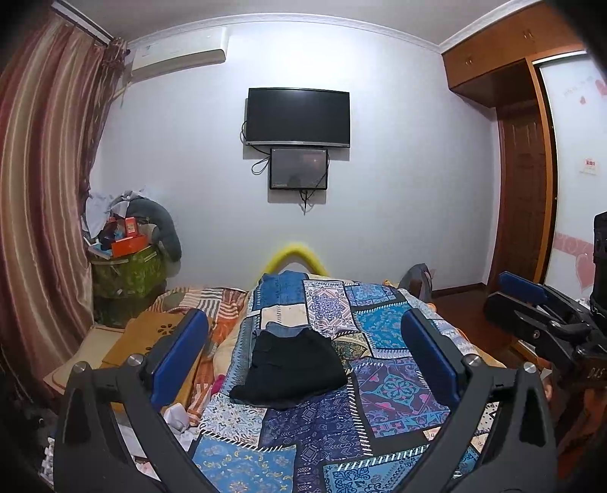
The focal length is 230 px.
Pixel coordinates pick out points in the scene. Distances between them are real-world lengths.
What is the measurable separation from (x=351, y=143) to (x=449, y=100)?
1159 mm

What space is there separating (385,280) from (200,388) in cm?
167.8

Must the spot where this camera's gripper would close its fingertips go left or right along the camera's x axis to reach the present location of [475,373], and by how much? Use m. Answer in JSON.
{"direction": "right", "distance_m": 0.057}

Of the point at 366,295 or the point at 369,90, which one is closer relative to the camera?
the point at 366,295

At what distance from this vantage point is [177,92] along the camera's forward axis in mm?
1287

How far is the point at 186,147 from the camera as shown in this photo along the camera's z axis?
1.420 metres

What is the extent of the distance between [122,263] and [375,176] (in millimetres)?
1842

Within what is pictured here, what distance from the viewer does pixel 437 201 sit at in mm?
1761

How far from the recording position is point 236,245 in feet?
5.403

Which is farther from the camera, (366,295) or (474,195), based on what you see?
(474,195)

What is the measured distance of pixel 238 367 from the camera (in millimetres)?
546

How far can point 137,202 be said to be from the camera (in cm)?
127.7

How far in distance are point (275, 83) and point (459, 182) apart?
1766 mm

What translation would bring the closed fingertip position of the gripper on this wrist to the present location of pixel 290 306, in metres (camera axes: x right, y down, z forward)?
(-0.049, 0.188, 0.701)

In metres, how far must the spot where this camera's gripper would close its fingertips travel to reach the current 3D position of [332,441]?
0.323

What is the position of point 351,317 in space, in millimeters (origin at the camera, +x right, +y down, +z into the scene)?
(170, 261, 799)

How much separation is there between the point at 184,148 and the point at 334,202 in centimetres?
117.4

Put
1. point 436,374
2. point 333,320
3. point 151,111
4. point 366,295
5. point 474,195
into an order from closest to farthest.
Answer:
point 436,374 → point 333,320 → point 366,295 → point 151,111 → point 474,195

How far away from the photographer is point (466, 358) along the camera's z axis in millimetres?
61

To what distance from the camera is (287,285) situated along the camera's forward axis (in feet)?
3.026

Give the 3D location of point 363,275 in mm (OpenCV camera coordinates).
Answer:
(480, 242, 1840)

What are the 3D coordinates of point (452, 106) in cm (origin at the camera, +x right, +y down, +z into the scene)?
(135.8, -127.7, 154.0)

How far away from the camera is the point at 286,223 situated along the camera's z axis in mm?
1659

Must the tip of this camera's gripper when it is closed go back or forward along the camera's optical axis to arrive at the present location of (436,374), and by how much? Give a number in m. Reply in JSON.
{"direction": "back", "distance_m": 0.063}

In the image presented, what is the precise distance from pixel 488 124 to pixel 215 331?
2.902 meters

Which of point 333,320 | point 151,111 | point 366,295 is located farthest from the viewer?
point 151,111

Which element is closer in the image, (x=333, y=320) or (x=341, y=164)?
(x=333, y=320)
